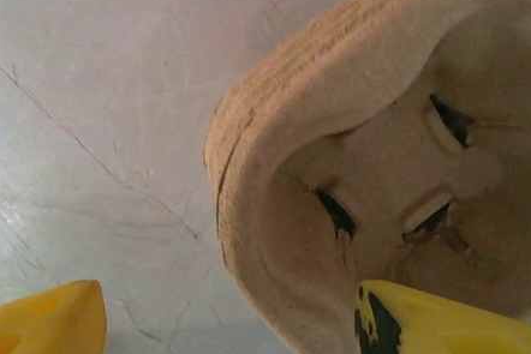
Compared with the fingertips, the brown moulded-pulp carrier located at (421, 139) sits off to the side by 2.4 inches right.
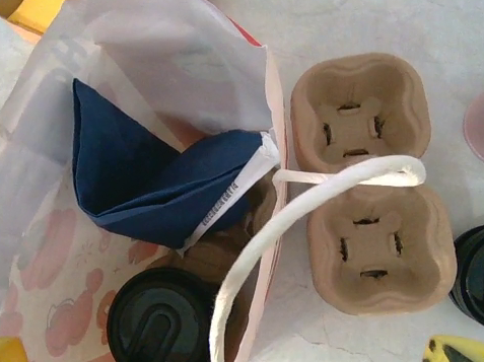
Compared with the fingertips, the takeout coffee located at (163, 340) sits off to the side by 1.6 inches left.
